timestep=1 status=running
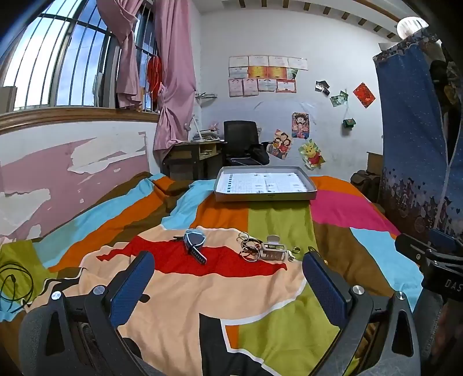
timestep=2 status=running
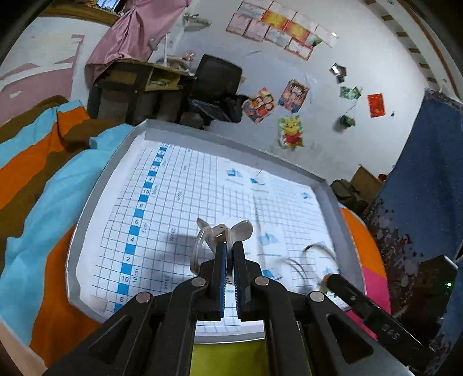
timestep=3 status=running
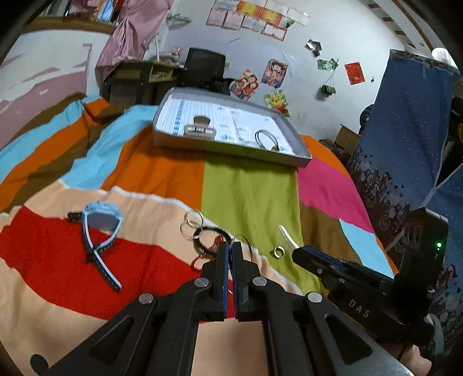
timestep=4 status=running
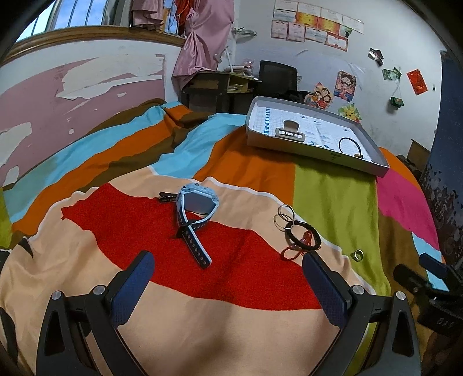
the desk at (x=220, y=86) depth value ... 99.8 centimeters
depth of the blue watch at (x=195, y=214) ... 24.1 centimeters
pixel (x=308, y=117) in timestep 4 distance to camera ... 45.4 centimeters
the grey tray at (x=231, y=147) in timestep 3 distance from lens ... 31.6 centimeters
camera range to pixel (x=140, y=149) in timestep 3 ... 30.4 centimeters
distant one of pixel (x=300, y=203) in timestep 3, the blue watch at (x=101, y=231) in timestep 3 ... Pixel (x=300, y=203) in timestep 3
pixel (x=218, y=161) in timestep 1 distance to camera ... 244.2 centimeters
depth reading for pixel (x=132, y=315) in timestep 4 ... 12.4 centimeters
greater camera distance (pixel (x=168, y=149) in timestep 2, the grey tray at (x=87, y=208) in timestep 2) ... Pixel (x=168, y=149) in timestep 2
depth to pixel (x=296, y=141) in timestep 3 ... 43.1 centimeters
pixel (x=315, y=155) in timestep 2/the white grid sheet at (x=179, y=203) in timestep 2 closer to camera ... The white grid sheet at (x=179, y=203) in timestep 2
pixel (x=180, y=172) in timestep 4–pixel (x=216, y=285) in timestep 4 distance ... 23.7 centimeters
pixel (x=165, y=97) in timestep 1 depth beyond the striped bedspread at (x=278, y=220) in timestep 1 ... 85.9 centimeters
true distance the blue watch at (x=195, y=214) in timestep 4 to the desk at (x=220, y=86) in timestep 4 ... 108.0 centimeters
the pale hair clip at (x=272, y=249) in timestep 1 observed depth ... 38.5 centimeters
